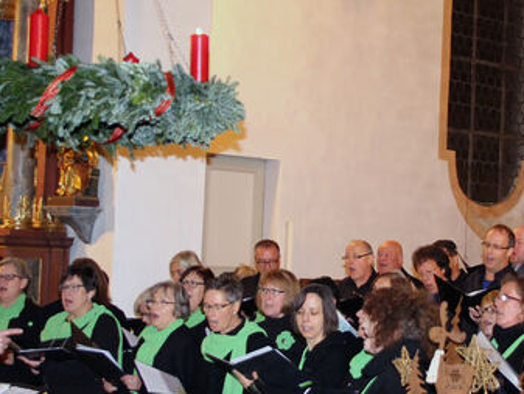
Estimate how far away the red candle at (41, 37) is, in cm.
385.9
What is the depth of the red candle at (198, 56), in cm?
388.7
